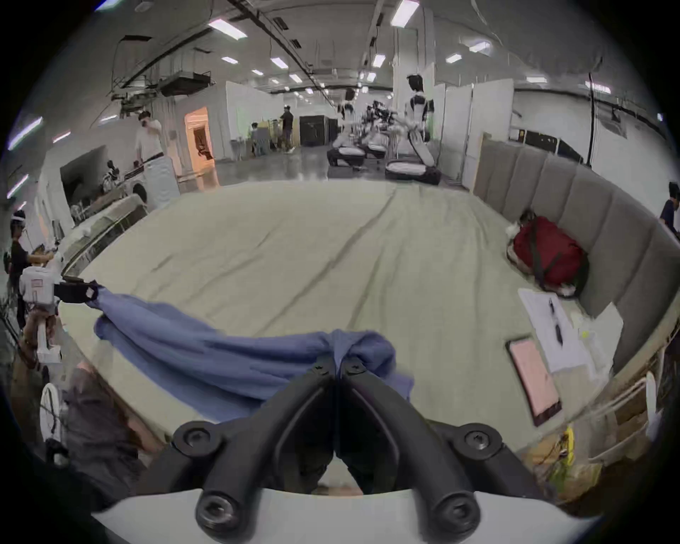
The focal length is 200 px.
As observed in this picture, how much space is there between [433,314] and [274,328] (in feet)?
0.86

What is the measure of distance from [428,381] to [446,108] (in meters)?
4.36

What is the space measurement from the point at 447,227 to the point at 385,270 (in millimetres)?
320

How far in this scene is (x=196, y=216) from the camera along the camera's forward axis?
68.4 cm

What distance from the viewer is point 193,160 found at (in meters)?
5.38

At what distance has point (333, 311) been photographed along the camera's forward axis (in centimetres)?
32.3

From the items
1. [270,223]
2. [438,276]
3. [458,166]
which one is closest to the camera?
[438,276]

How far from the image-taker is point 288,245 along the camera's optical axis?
0.48m

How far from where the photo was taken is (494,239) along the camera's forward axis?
51.4 cm

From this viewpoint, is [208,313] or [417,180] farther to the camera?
[417,180]

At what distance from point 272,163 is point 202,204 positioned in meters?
4.38

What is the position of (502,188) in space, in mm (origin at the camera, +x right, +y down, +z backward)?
(725, -374, -657)

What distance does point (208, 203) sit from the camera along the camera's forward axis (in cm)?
80.5

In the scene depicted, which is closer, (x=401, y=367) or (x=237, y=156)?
(x=401, y=367)

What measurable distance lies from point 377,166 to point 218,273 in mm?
3879

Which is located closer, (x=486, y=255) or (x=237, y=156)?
(x=486, y=255)

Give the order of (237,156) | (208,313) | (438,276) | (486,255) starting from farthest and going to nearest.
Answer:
1. (237,156)
2. (486,255)
3. (438,276)
4. (208,313)

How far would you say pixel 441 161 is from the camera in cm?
317.3

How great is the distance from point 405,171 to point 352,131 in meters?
1.90

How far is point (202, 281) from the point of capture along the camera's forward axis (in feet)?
1.23

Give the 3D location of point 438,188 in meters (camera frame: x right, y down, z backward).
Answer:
(0.528, -0.448, -0.932)

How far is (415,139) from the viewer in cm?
196.3

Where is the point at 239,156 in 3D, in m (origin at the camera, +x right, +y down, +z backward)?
(-3.436, -3.982, -5.604)
